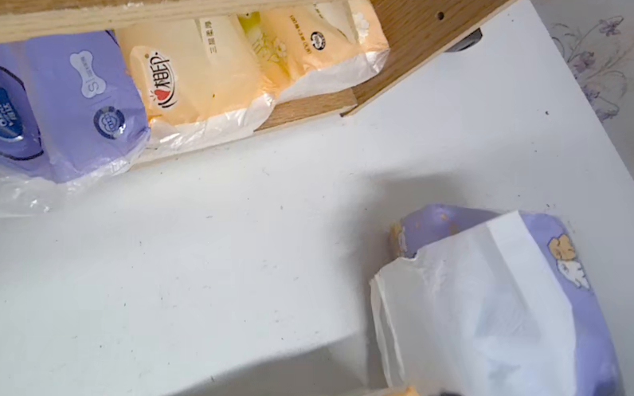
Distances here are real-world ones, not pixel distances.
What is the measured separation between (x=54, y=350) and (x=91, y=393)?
0.089 feet

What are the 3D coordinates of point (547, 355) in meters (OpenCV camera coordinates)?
(0.118, 0.077, 0.353)

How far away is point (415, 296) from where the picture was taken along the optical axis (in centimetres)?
35.2

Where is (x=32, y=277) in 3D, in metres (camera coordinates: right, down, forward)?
(-0.146, 0.040, 0.255)

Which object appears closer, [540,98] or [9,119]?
[9,119]

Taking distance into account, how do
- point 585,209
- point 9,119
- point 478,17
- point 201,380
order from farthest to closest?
1. point 585,209
2. point 478,17
3. point 201,380
4. point 9,119

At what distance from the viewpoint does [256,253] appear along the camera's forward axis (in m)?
0.346

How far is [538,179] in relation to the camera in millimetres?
567

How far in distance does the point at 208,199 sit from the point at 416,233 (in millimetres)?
144

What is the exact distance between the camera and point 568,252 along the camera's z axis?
39.8 centimetres

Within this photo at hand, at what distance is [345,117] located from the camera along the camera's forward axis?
43.8 cm

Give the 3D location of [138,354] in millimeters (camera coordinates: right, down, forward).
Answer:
(-95, 77, 281)

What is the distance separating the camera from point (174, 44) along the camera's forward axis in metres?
0.264

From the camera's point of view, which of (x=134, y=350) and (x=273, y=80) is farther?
(x=273, y=80)

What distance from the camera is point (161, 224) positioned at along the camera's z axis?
31.1 cm

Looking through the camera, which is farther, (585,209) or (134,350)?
(585,209)

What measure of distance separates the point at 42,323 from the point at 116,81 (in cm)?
12.1

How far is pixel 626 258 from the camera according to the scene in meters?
0.606

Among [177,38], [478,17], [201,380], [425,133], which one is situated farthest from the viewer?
[425,133]

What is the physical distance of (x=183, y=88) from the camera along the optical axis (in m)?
0.264

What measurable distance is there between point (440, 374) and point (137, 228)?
7.32 inches

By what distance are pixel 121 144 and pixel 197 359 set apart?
129mm

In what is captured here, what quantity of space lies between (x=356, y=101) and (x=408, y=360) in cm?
17.0
